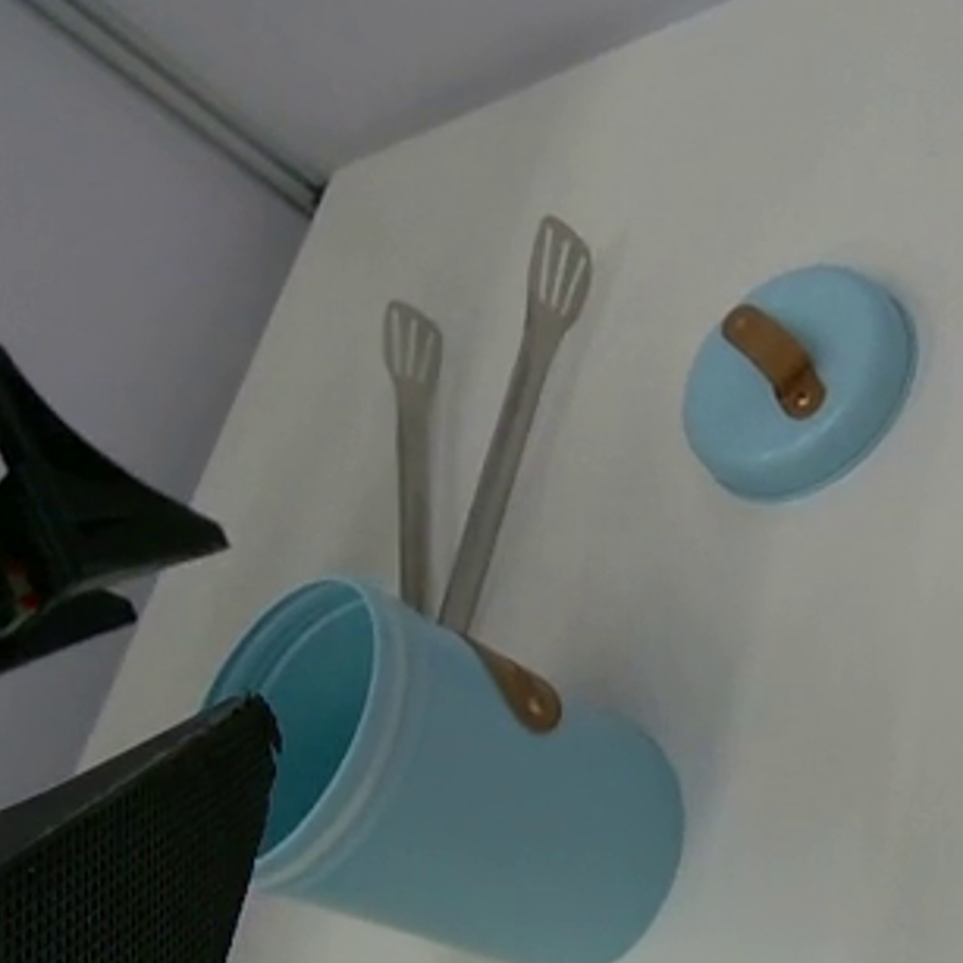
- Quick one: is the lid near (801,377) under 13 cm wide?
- yes
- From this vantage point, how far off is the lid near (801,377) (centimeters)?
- Around 50.1 cm.
